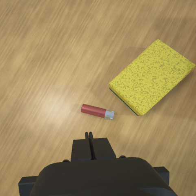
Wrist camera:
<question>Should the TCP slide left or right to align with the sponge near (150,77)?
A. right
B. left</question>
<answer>A.</answer>
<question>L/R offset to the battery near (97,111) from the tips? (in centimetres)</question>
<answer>1.7 centimetres to the right</answer>
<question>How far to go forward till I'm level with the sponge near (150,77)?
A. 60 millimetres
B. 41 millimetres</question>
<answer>B.</answer>
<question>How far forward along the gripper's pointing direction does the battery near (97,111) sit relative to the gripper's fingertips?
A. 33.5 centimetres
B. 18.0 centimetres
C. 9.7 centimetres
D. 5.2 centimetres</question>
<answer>D.</answer>
